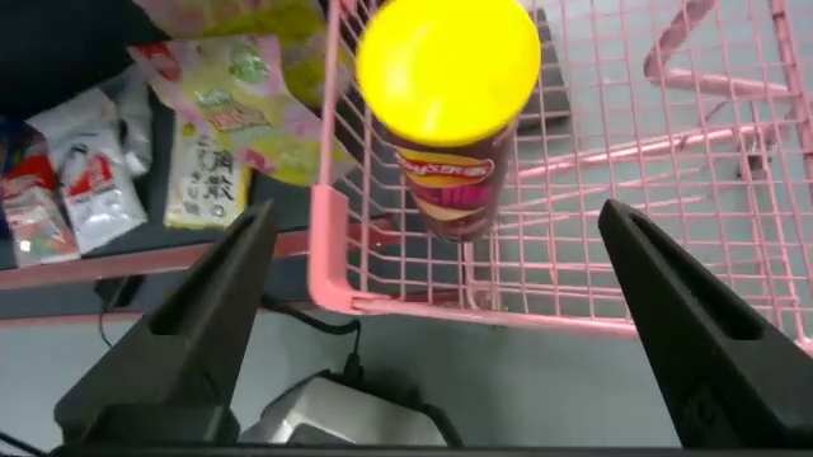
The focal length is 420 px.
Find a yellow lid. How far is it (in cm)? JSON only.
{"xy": [450, 51], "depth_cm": 15.3}
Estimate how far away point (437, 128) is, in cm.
15.2
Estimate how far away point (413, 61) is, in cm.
15.4
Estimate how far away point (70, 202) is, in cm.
62.1
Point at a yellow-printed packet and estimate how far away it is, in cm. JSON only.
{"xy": [216, 75], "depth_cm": 38.2}
